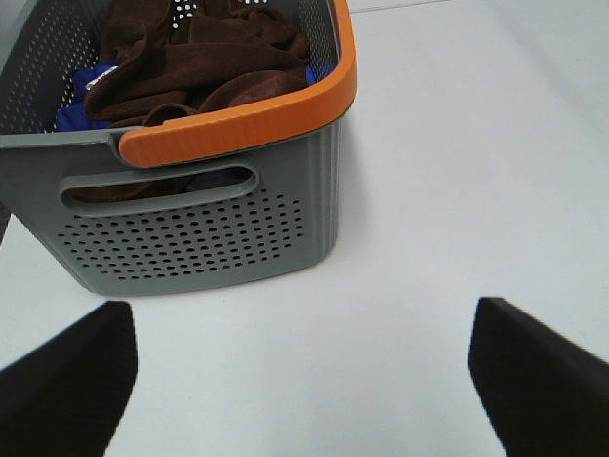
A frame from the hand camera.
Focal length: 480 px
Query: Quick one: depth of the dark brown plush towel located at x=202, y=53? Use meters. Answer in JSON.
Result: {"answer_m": 0.423}
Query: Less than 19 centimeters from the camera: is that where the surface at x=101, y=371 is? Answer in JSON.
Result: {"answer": true}
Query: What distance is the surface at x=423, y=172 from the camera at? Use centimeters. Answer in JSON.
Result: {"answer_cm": 48.9}
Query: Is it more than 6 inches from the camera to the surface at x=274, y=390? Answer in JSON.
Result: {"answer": true}
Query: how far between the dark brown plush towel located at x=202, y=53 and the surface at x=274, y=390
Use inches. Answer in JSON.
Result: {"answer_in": 11.4}
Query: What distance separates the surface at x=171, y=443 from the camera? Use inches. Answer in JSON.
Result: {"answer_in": 13.6}
